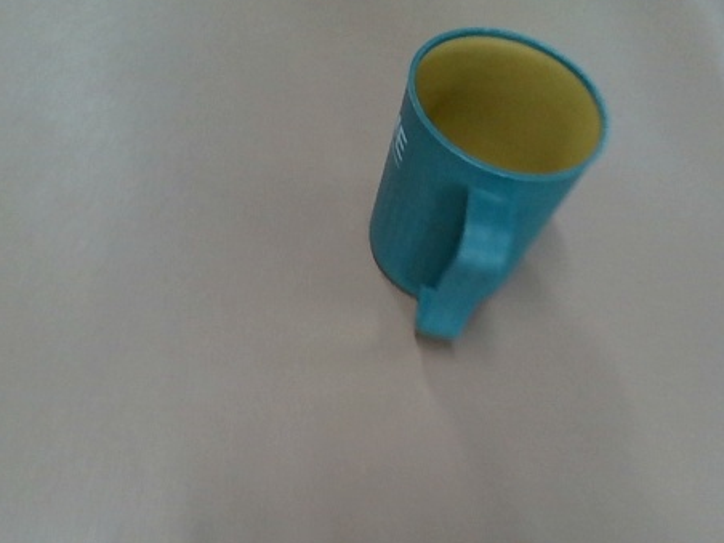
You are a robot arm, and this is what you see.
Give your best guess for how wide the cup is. About 6.9 centimetres.
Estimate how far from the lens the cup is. Depth: 22.1 centimetres.
